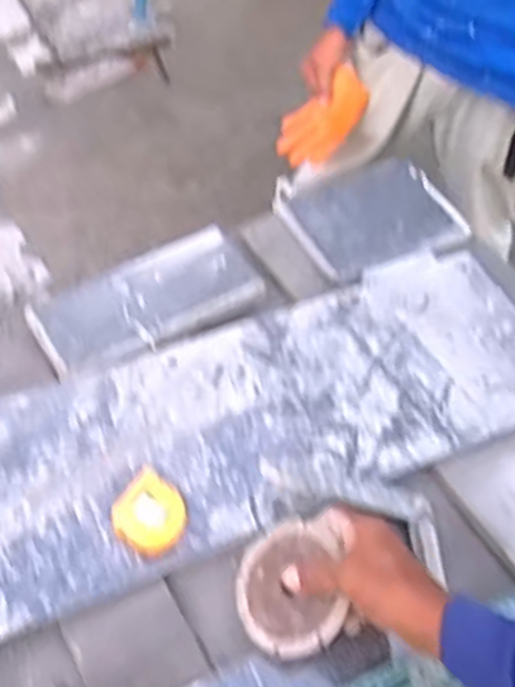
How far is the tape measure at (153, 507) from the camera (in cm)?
68.3
